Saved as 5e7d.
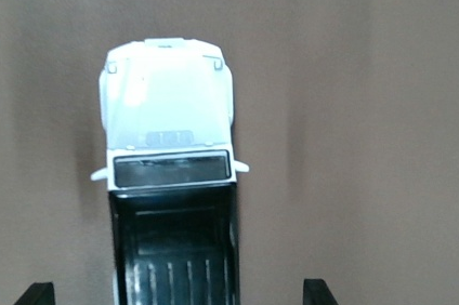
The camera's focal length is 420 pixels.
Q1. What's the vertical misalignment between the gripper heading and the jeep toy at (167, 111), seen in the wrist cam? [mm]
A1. up: 70

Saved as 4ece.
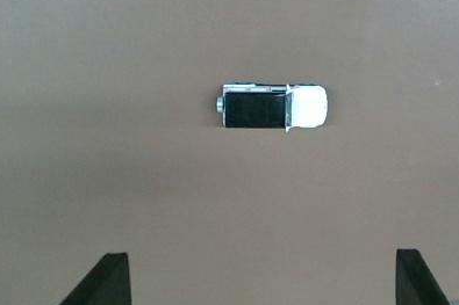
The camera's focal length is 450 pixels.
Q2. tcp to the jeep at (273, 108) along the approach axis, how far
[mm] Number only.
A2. 359

